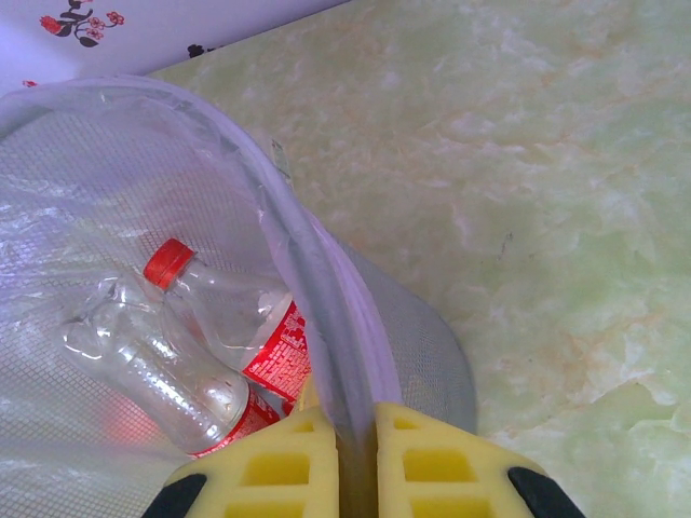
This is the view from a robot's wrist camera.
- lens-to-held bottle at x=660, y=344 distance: not in frame
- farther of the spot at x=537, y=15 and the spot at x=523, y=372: the spot at x=537, y=15
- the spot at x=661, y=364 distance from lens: 11.2 inches
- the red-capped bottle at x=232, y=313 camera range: 10.7 inches
